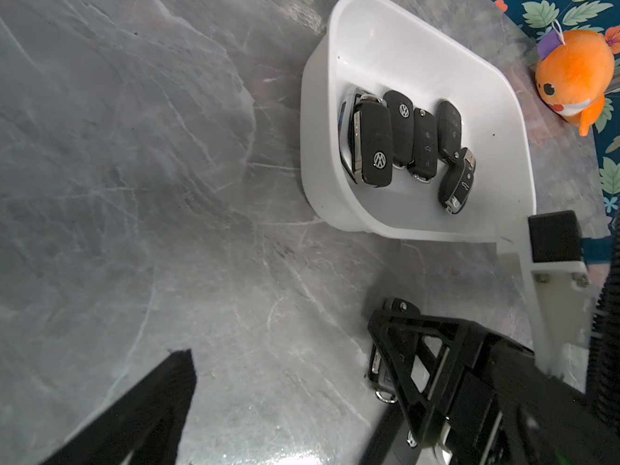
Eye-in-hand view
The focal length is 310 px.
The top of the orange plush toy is 3.8 in above the table.
